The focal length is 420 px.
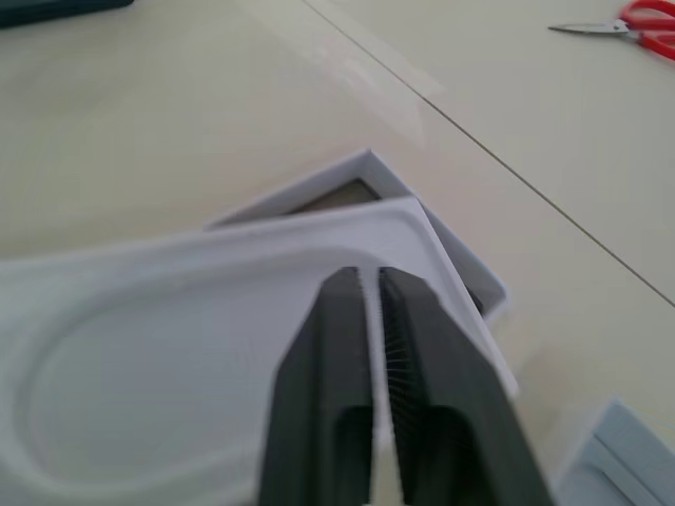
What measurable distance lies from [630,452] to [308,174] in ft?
0.570

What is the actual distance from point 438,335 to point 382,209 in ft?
0.337

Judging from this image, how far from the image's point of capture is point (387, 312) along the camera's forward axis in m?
0.081

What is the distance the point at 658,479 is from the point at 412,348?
6.22 inches

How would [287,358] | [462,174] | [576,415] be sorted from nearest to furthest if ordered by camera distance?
[287,358] < [576,415] < [462,174]

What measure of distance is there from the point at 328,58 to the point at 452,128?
0.092 meters

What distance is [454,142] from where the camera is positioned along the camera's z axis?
9.86 inches

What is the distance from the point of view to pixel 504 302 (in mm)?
192

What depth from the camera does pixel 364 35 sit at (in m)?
0.292

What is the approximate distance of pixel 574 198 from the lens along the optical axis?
0.247 meters

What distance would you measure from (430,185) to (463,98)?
0.295ft

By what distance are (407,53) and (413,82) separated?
32 millimetres

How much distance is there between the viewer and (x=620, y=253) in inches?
9.11

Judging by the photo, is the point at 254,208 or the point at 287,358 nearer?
the point at 287,358

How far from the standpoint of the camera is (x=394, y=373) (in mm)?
72

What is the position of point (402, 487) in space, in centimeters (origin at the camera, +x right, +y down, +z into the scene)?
(1.2, 4.0, 7.0)

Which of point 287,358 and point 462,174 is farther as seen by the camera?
point 462,174

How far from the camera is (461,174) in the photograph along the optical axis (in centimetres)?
23.7

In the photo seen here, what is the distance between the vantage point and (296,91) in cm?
24.4

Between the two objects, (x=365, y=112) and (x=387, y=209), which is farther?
(x=365, y=112)

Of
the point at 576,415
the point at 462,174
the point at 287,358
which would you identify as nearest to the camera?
the point at 287,358

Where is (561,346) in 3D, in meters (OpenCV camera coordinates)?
(0.106, 0.043, 0.191)

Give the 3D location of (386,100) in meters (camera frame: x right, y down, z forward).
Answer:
(0.034, -0.094, 0.258)
